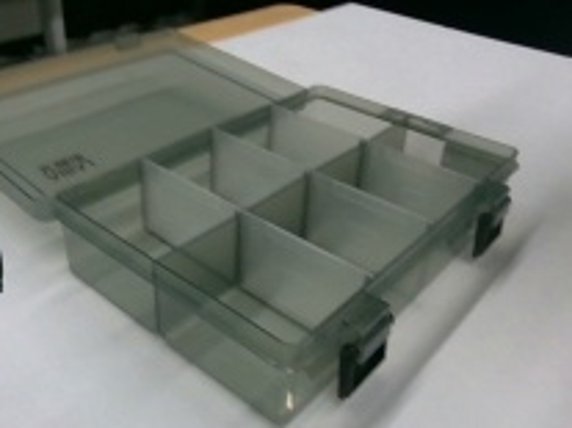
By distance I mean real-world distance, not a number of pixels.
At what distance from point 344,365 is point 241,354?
0.036m

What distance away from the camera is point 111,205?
272 millimetres

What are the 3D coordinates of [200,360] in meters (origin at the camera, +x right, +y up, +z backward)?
(-0.032, -0.055, -0.224)

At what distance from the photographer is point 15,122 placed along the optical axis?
0.382 m

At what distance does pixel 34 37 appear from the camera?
1795 mm

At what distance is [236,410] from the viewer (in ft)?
0.707

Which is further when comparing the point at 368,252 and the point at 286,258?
the point at 368,252

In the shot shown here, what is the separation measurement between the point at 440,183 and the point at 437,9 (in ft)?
2.792

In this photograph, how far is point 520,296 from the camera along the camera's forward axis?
0.284 metres

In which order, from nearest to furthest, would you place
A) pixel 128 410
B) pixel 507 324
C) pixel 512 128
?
pixel 128 410 < pixel 507 324 < pixel 512 128

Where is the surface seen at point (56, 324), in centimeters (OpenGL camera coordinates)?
(-9.4, -4.5, -24.1)

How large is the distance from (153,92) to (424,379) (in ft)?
0.973

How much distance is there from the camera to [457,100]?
0.483m

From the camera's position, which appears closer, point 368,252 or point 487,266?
point 368,252

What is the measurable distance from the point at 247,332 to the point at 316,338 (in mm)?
22

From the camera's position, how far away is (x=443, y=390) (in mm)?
233

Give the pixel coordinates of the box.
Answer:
[288, 219]

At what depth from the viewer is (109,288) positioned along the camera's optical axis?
0.820 feet
